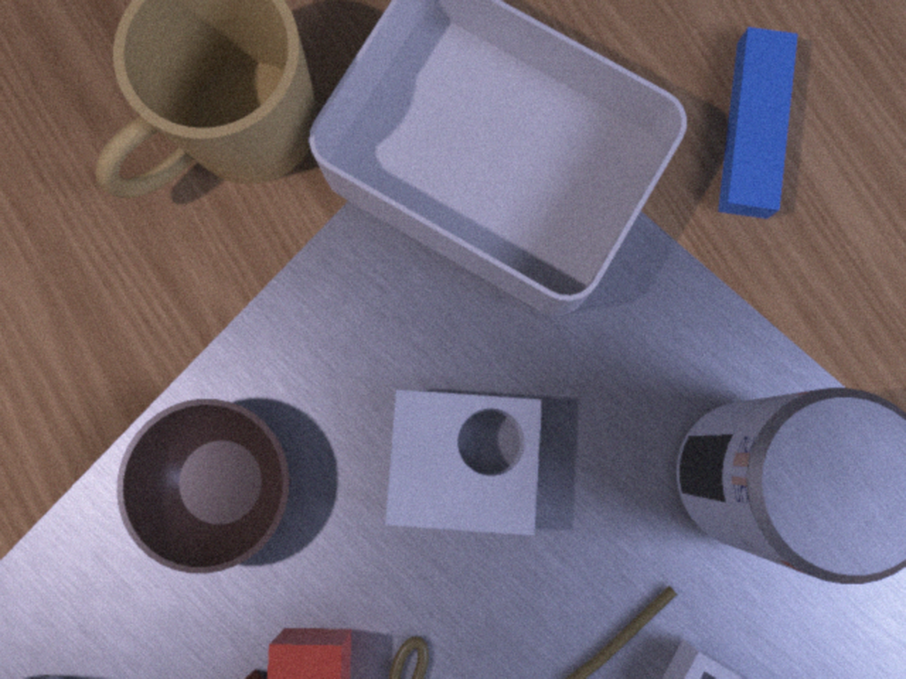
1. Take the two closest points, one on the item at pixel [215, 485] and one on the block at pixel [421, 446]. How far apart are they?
0.046 meters.
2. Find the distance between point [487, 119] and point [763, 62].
0.148 meters.
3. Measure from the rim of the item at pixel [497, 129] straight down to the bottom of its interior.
0.042 meters.
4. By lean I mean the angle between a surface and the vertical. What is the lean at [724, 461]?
0 deg.
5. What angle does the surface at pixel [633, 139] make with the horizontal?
0 deg.
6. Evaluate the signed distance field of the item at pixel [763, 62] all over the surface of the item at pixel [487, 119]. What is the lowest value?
0.032 meters.
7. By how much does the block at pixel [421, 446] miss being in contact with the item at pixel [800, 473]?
0.072 meters.
